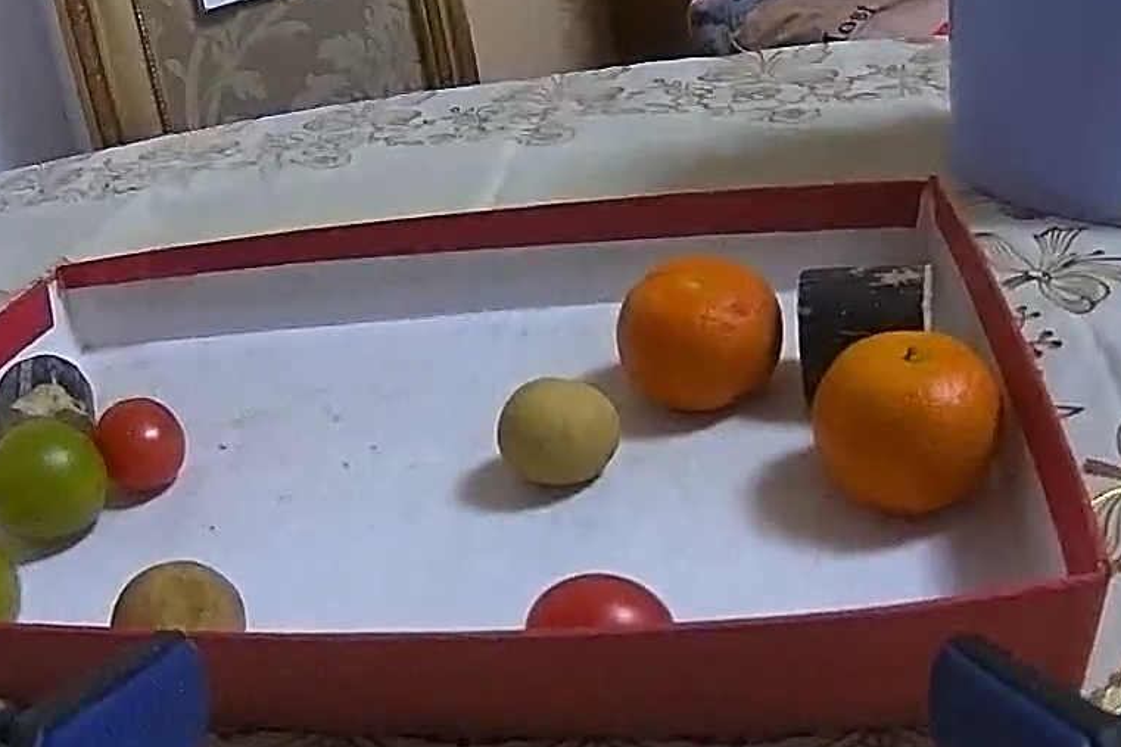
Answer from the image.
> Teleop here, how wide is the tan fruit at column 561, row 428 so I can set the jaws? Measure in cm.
Roughly 2.9 centimetres.
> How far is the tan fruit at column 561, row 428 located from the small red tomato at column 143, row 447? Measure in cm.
It comes to 11.9 centimetres.
